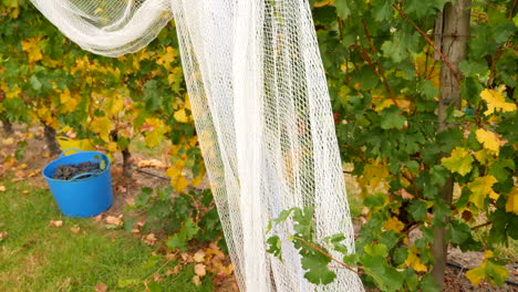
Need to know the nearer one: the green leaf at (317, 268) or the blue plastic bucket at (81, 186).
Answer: The green leaf, I think.
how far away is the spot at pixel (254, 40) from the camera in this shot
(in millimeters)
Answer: About 1887 mm.
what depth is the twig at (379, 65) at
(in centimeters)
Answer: The depth is 222.5 cm.
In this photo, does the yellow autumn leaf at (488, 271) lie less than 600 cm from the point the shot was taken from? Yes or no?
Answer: Yes
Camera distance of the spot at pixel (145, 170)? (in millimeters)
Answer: The camera is 4681 mm from the spot at pixel (145, 170).
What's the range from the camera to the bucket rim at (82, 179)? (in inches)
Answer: About 151.2 in from the camera.
